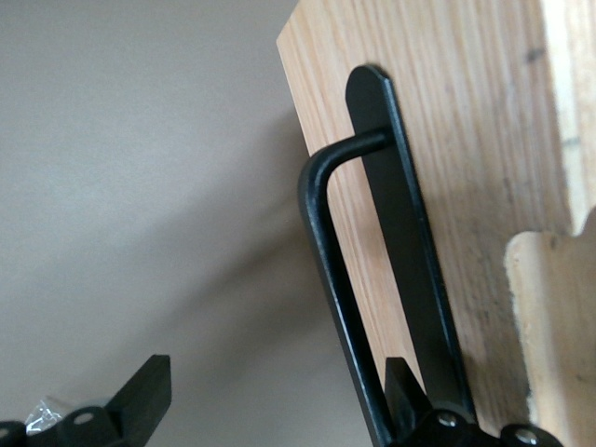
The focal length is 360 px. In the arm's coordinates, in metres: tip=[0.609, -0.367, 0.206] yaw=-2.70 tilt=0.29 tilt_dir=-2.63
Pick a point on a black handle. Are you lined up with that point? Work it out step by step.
Black handle: at (339, 270)
Where the gripper would land: (228, 252)
Offset right in the picture ~ 0.012 m
Offset up in the picture ~ 0.045 m (measured in the arm's xy plane; from this camera angle, the point appears below the landing spot)
Picture right, in the arm's axes = (cos(yaw), sin(yaw)) = (cos(-2.70), sin(-2.70)) = (-0.904, -0.427)
Picture up, in the arm's axes = (-sin(yaw), cos(yaw)) = (0.427, -0.904)
Move = offset right * picture right + offset up * picture up = 0.012 * (-0.904, -0.427) + 0.045 * (0.427, -0.904) = (0.008, -0.046) m
Goal = tip + move = (0.609, -0.367) + (0.008, -0.046) = (0.617, -0.413) m
Length of the move = sqrt(0.008**2 + (-0.046)**2) = 0.047 m
Lined up (within 0.02 m)? 0.047 >= 0.02, so no
